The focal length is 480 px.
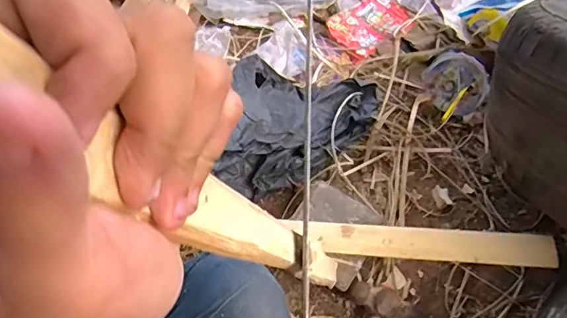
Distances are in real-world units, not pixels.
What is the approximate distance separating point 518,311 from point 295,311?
10.53 inches

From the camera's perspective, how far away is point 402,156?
67.9 cm

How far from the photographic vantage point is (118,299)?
0.106m

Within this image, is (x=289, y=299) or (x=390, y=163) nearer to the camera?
(x=289, y=299)

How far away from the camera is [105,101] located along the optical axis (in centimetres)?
10.0

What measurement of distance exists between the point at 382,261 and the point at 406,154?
163mm

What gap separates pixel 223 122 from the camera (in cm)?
14.6

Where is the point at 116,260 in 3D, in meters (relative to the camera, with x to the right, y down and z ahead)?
(-0.036, 0.022, 0.105)

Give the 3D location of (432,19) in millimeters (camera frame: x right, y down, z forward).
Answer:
(265, -249, 852)

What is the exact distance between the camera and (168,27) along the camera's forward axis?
0.114 metres

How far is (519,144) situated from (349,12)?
48.6 cm

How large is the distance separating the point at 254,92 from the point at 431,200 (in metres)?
0.290

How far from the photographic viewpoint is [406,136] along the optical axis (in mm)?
698

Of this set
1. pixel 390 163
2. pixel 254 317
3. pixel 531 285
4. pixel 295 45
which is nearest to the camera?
pixel 254 317

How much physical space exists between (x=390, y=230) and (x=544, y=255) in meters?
0.154

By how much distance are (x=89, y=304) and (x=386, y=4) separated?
2.910 ft

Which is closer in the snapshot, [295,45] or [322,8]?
[295,45]

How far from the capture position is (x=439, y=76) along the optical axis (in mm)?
732

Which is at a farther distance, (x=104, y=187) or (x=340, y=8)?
(x=340, y=8)

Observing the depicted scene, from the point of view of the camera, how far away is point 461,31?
2.475 ft

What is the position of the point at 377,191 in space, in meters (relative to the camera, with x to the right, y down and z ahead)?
(0.129, 0.045, 0.662)

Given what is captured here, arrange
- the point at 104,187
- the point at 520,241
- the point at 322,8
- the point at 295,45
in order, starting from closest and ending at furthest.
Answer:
1. the point at 104,187
2. the point at 520,241
3. the point at 295,45
4. the point at 322,8

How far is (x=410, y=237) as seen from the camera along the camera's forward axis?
0.518 metres
